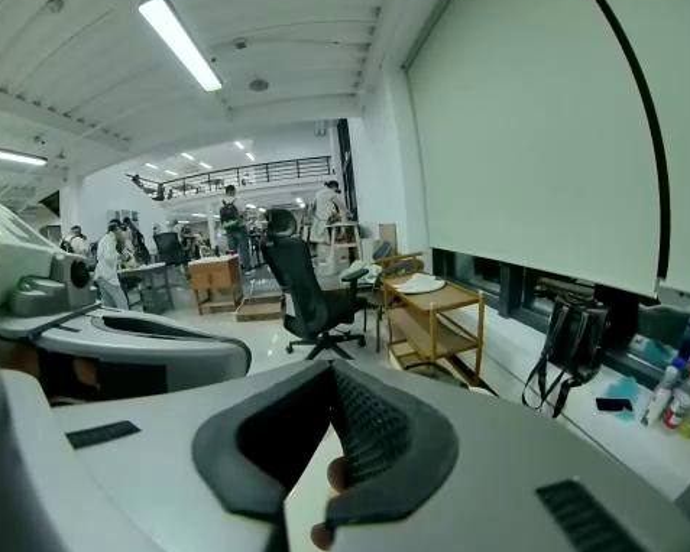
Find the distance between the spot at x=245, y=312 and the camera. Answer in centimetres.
Somewhere near 248.9 centimetres.
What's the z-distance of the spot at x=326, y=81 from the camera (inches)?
Its depth is about 82.4 inches.
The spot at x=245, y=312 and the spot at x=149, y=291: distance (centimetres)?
The distance is about 167.0 centimetres.
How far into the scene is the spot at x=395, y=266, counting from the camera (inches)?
It's 77.7 inches away.
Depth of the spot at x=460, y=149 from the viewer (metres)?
About 1.246 metres.
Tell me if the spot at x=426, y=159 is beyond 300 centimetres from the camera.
no
